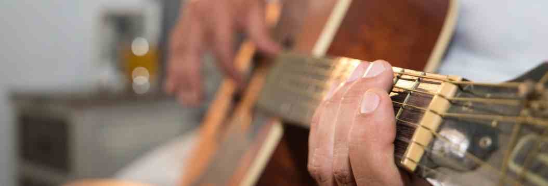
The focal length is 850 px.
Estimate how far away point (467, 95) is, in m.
0.549
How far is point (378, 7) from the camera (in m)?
0.896
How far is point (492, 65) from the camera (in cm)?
79.6
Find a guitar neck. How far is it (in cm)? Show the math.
Location: (323, 73)
Edges: (264, 88), (459, 79)
Span in the image = √((459 − 264)² + (88 − 79)²) = 195 px
Actual span ≈ 18.0 cm
Distance = focal length × actual span / span in the image = 850 × 18.0 / 195 = 78.5 cm
